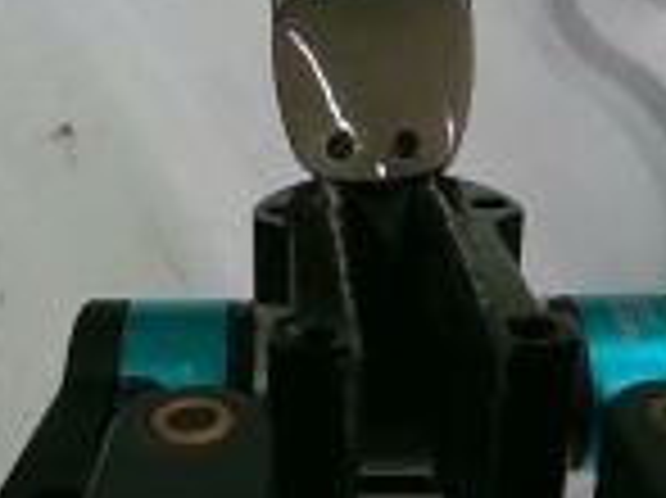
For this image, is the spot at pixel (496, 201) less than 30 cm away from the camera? Yes.
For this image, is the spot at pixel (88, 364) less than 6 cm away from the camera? No.
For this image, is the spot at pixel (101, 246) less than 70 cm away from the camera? Yes.
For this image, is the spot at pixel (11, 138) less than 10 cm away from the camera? No.
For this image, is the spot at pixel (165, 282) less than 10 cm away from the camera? No.
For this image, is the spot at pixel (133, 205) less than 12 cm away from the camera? No.
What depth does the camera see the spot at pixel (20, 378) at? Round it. Approximately 27 cm.
